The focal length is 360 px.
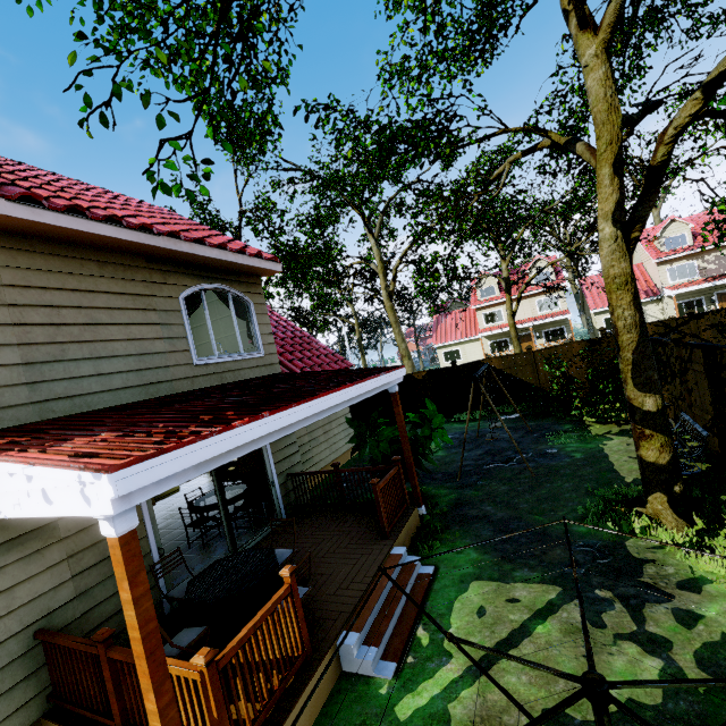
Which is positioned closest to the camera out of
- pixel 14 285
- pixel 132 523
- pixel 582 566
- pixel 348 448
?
pixel 132 523

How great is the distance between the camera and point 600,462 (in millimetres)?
8320

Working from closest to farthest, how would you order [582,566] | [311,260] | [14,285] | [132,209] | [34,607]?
[34,607] → [14,285] → [582,566] → [132,209] → [311,260]

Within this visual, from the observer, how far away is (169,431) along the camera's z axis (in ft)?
10.6

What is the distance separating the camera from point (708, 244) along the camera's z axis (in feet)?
94.5

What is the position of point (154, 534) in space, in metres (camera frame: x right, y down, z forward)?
(-3.25, 2.68, 5.66)

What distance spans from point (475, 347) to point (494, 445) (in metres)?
28.5

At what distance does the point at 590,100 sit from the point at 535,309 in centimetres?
3238

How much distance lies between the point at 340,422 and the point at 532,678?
10.0 meters

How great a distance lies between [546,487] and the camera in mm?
7707

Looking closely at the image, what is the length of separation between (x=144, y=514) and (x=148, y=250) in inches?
168

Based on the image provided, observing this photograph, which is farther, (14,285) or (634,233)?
(634,233)

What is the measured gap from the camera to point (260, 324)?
871 centimetres

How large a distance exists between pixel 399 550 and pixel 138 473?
15.3 feet

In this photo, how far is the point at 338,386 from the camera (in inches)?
209

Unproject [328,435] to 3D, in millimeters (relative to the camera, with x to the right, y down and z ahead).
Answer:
(-1183, 2463, 12414)

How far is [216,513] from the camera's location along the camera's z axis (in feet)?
31.4

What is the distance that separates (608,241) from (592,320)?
35.3 metres

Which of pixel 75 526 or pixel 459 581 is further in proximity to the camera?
pixel 459 581

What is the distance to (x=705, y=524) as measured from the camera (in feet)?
17.3

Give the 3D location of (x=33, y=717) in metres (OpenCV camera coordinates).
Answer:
(-3.65, 3.93, 4.02)

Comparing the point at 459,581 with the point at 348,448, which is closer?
the point at 459,581

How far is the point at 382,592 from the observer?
16.5 ft
